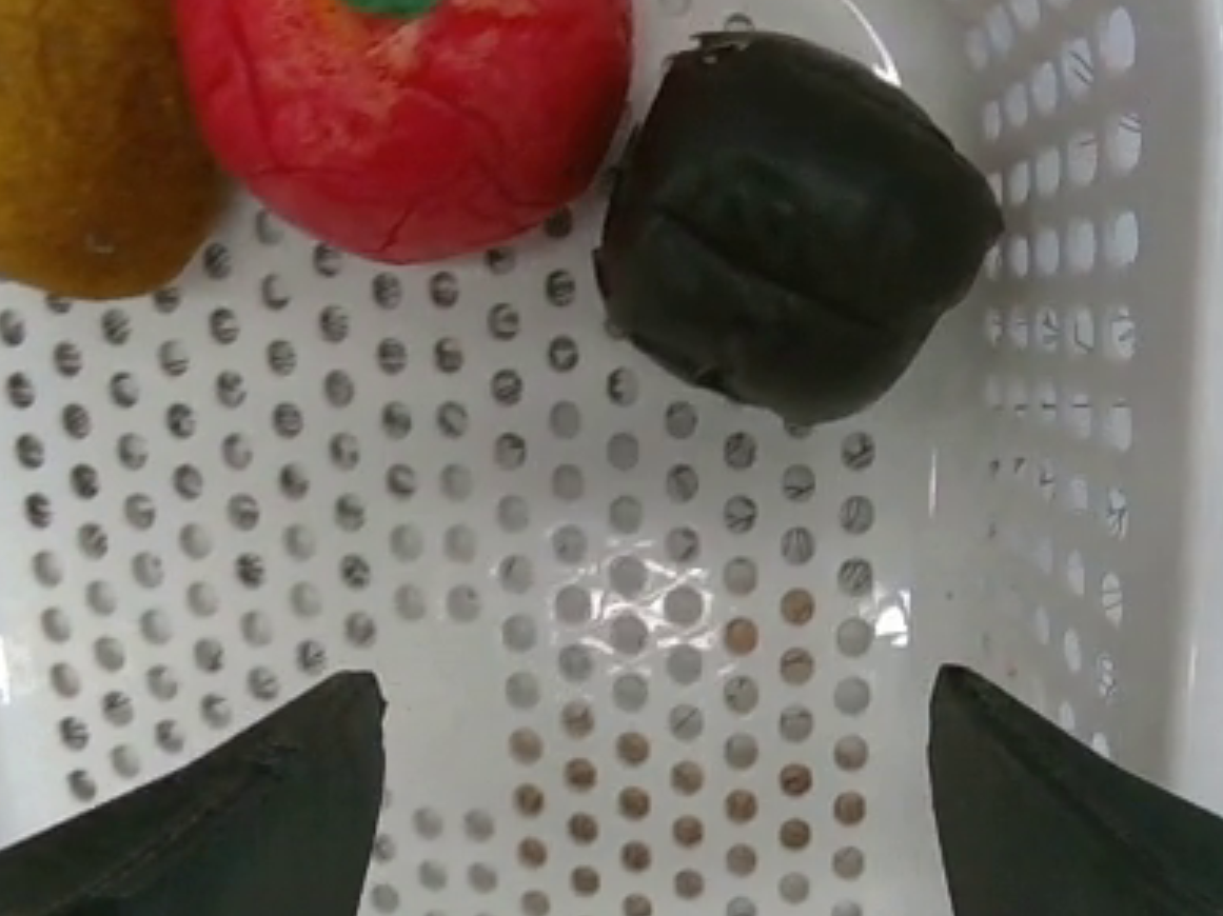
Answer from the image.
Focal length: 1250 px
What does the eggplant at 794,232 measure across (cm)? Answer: approximately 5.1 centimetres
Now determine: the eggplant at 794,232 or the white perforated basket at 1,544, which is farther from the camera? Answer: the white perforated basket
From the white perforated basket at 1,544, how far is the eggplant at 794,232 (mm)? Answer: approximately 174 millimetres
